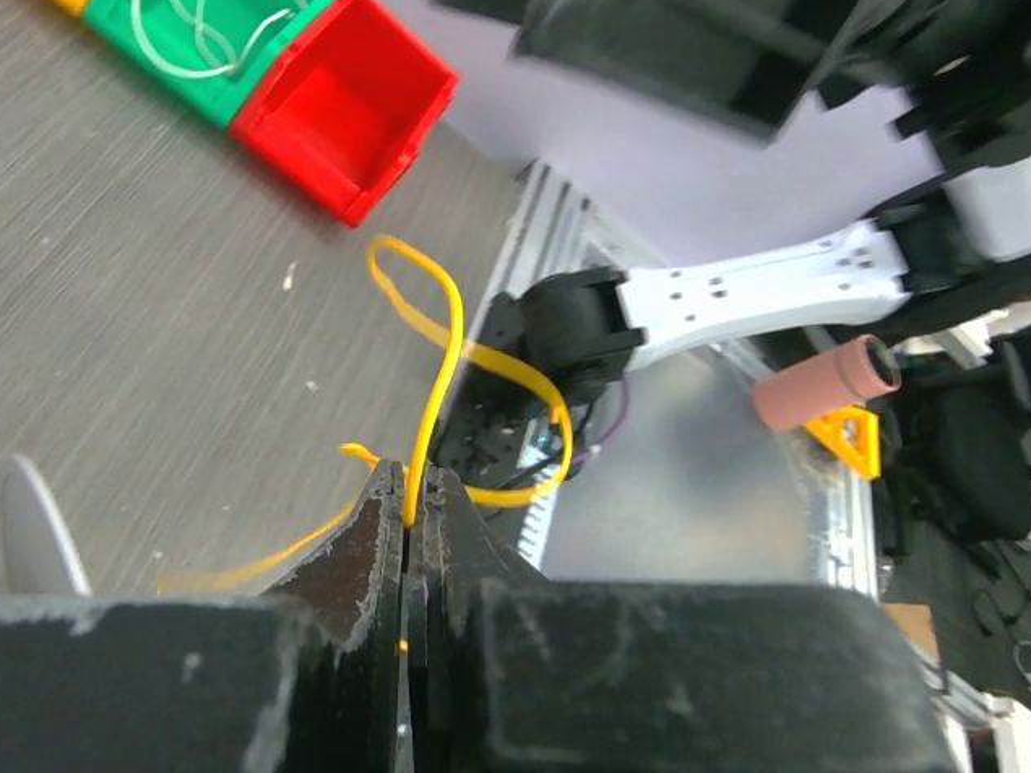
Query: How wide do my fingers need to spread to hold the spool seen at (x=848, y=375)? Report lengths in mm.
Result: 59 mm wide.
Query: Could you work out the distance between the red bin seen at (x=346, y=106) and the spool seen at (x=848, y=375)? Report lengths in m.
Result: Estimated: 0.579 m.
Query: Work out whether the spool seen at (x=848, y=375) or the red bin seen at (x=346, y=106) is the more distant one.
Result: My answer is the spool.
